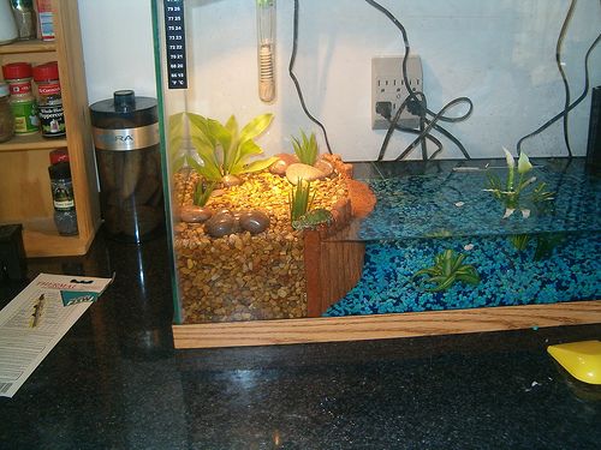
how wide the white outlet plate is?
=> 0.07 meters
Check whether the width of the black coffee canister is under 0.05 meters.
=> no
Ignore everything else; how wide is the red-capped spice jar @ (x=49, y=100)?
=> 0.04 meters
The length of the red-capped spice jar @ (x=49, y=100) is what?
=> 0.11 meters
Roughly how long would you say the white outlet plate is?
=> 0.10 meters
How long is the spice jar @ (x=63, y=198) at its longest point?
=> 0.13 meters
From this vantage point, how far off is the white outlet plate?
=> 1.49 meters
